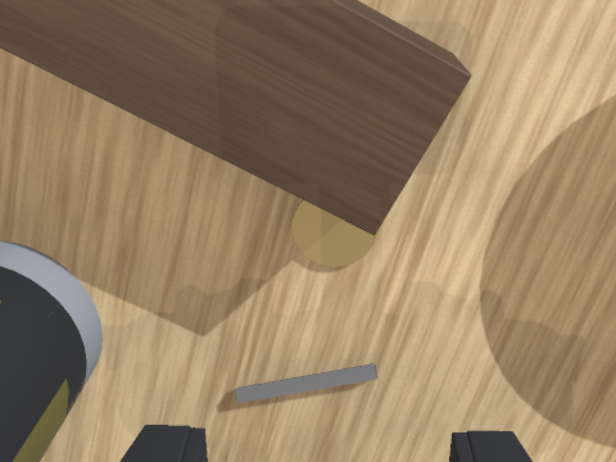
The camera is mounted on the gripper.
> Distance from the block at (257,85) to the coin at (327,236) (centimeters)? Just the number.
6.1
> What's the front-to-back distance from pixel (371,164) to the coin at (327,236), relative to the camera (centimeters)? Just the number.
4.1
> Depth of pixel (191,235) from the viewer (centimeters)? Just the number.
21.1
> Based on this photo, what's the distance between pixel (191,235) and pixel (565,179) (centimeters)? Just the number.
11.1
